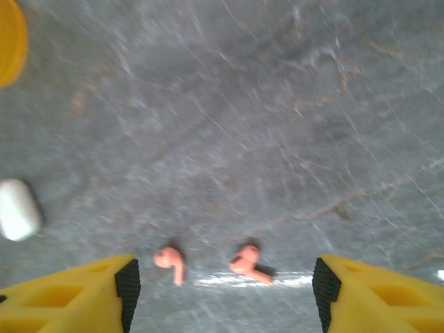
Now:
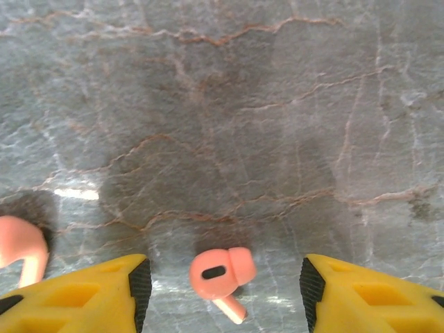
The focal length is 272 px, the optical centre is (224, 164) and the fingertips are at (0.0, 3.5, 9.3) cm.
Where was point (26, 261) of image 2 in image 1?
[175, 266]
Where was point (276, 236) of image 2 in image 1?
[274, 242]
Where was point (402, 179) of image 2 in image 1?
[323, 201]
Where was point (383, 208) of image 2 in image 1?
[322, 218]
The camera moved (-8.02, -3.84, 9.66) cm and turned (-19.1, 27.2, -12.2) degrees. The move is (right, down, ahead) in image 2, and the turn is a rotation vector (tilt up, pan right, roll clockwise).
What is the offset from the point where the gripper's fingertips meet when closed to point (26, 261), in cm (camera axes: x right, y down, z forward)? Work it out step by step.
Match in image 1: (175, 266)
Lens distortion: small
Without the rotation = (175, 266) rotated by (19.1, -27.2, 12.2) degrees = (9, 152)
Parallax in y = 152 - 261 = -109 px
Pixels from centre = 152 - 164 = -12 px
Depth = (focal length × move down - pixels from centre × move ahead) / parallax = (272 × (-3.84) - (-12) × 9.66) / (-109) = (-1044.48 - (-115.92)) / (-109) = -928.56 / (-109) = 8.5 cm
Right of the camera = (x - centre x) × depth / focal length = (26 - 224) × 8.5 / 272 = -6.2 cm
Down from the camera = (y - centre y) × depth / focal length = (261 - 164) × 8.5 / 272 = 3.0 cm
From the fingertips = (right, down, depth) - fingertips = (-6.2, 3.0, 8.5) - (0.0, 3.5, 9.3) = (-6.2, -0.5, -0.8) cm
Between the fingers? no
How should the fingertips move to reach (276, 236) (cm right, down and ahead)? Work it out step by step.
Match in image 1: (274, 242)
Lens distortion: small
Without the rotation = (274, 242) rotated by (19.1, -27.2, 12.2) degrees = (134, 144)
Parallax in x = 134 - 276 = -142 px
Pixels from centre = 134 - 224 = -90 px
Depth = (focal length × move right - pixels from centre × move ahead) / parallax = (272 × (-8.02) - (-90) × 9.66) / (-142) = (-2181.44 - (-869.4)) / (-142) = -1312.04 / (-142) = 9.2 cm
Right of the camera = (x - centre x) × depth / focal length = (276 - 224) × 9.2 / 272 = 1.8 cm
Down from the camera = (y - centre y) × depth / focal length = (236 - 164) × 9.2 / 272 = 2.4 cm
From the fingertips = (right, down, depth) - fingertips = (1.8, 2.4, 9.2) - (0.0, 3.5, 9.3) = (1.8, -1.1, -0.1) cm
Between the fingers? maybe
